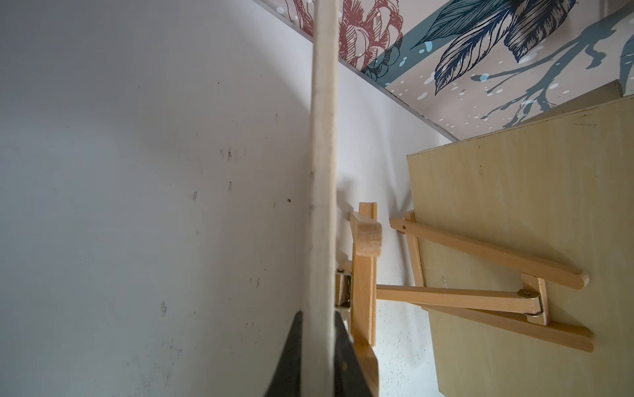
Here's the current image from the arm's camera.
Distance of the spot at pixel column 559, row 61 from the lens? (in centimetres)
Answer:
47.4
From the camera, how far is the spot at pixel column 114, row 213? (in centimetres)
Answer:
20.1
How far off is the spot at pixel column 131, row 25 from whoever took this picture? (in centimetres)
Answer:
22.2
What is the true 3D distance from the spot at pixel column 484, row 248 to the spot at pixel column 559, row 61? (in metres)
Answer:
0.464
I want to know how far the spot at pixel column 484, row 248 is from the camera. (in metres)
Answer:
0.317
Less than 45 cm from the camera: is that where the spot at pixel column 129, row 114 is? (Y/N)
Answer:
Y.
